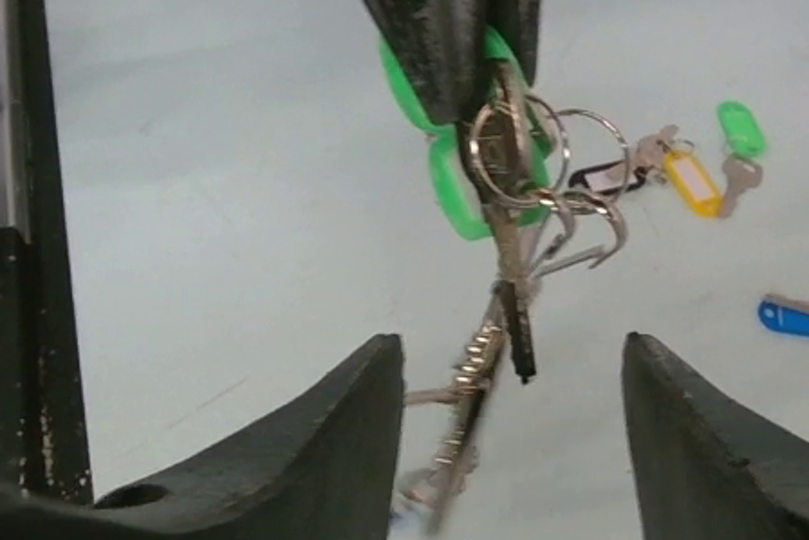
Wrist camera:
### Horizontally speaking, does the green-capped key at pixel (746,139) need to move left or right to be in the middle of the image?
left

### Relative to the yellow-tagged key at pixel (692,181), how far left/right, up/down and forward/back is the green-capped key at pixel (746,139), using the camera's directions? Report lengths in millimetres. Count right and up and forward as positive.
(+39, +28, +22)

